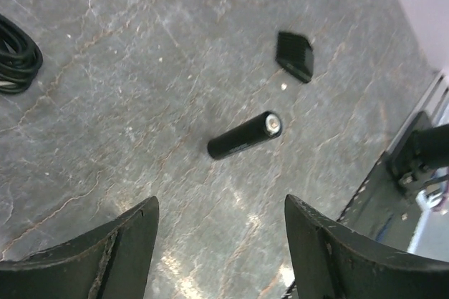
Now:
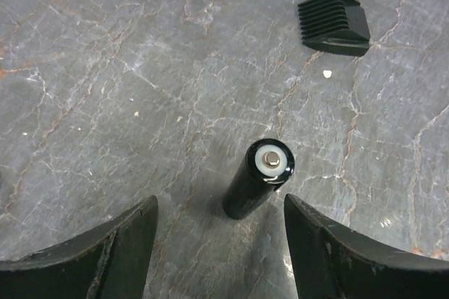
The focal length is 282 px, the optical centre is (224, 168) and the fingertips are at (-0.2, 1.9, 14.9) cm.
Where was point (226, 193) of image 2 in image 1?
[211, 140]
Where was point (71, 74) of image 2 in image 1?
[114, 3]
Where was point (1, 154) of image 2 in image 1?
[45, 45]
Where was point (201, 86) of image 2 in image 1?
[208, 59]
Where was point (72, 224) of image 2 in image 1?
[101, 125]
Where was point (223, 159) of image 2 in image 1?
[213, 117]
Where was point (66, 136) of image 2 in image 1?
[104, 53]
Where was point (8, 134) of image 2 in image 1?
[53, 29]
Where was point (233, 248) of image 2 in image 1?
[208, 177]
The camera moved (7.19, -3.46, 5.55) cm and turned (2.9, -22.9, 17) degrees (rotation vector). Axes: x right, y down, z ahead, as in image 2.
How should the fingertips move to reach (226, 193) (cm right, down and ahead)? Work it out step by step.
Match in image 1: (211, 140)
Lens distortion: small
Corrected for the turn = (211, 140) rotated by (-2.9, 22.9, -17) degrees = (320, 141)
Disparity in x = 320 - 226 = 94 px
Pixels from centre = 320 - 224 = 96 px
Depth = (focal length · move right - pixels from centre · move ahead) / disparity = (282 · 7.19 - 96 · 5.55) / 94 = (2027.58 - 532.8) / 94 = 1494.78 / 94 = 15.9 cm
Right of the camera = (x - centre x) · depth / focal length = (226 - 224) · 15.9 / 282 = 0.1 cm
Down from the camera = (y - centre y) · depth / focal length = (193 - 168) · 15.9 / 282 = 1.4 cm
Offset = (right, down, depth) - fingertips = (0.1, 1.4, 15.9) - (-0.2, 1.9, 14.9) = (0.3, -0.5, 1.0) cm
Between the fingers? maybe
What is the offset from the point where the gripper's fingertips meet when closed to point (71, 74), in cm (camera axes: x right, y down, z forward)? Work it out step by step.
Match in image 1: (114, 3)
Lens distortion: small
Corrected for the turn = (114, 3) rotated by (-2.9, 22.9, -17) degrees = (196, 55)
Disparity in x = 196 - 71 = 125 px
Pixels from centre = 196 - 224 = -28 px
Depth = (focal length · move right - pixels from centre · move ahead) / disparity = (282 · 7.19 - (-28) · 5.55) / 125 = (2027.58 - (-155.4)) / 125 = 2182.98 / 125 = 17.5 cm
Right of the camera ≈ -9.7 cm
Down from the camera ≈ -5.9 cm
Offset = (right, down, depth) - fingertips = (-9.7, -5.9, 17.5) - (-0.2, 1.9, 14.9) = (-9.5, -7.8, 2.6) cm
Between the fingers? no
